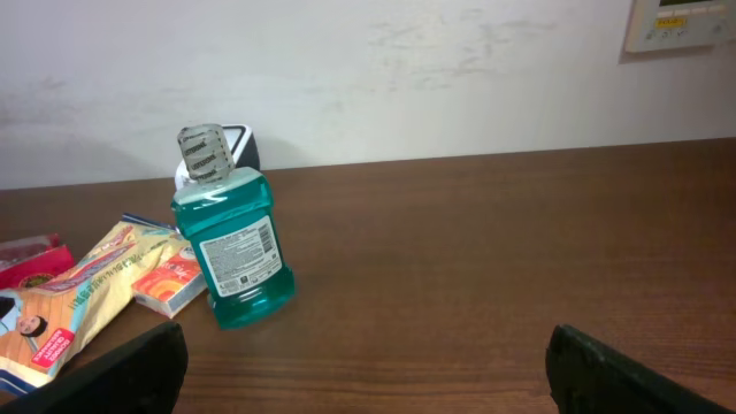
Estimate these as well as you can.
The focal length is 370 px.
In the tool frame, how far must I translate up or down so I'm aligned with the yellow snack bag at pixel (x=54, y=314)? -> Down 5.4 inches
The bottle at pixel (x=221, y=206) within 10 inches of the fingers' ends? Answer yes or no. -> Yes
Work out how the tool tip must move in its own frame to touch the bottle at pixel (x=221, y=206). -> Left 4.3 inches, down 1.8 inches, forward 7.1 inches
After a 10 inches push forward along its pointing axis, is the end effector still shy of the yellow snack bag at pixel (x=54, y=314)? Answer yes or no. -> No
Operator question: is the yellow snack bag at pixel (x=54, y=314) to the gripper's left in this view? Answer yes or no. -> Yes
